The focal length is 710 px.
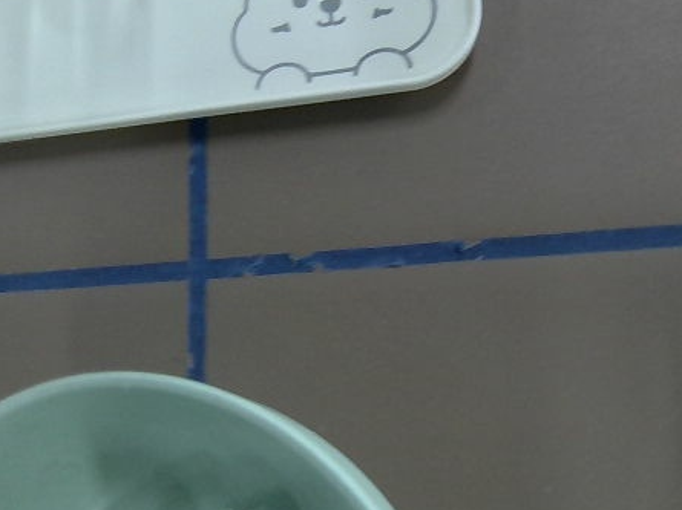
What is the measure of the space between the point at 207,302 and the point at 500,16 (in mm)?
197

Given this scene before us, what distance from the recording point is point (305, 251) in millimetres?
345

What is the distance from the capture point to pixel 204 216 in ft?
1.187

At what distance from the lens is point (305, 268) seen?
0.343 metres

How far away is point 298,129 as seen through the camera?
0.357 metres

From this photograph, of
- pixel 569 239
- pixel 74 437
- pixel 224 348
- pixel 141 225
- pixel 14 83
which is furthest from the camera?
pixel 14 83

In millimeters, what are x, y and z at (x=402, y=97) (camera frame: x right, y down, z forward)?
(30, -76, 346)

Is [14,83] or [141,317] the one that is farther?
[14,83]

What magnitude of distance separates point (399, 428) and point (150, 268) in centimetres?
14.9

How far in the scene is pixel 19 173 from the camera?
395 millimetres

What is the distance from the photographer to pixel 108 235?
0.374 metres

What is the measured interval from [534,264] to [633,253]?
0.043 m

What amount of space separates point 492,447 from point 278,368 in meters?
0.107

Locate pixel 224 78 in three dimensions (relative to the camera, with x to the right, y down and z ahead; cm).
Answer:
(-5.8, -8.9, 37.0)

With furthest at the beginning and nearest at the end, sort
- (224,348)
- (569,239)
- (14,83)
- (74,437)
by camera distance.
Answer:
1. (14,83)
2. (224,348)
3. (569,239)
4. (74,437)

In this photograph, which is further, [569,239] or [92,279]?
[92,279]

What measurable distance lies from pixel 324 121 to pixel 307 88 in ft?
0.061

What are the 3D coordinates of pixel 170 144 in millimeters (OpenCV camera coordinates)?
(-87, -56, 374)

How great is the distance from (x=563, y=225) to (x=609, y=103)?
60 mm

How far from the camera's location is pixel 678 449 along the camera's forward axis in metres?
0.285

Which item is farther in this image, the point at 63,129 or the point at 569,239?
the point at 63,129

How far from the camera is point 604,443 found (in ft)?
0.963

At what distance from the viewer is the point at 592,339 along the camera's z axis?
0.302 metres
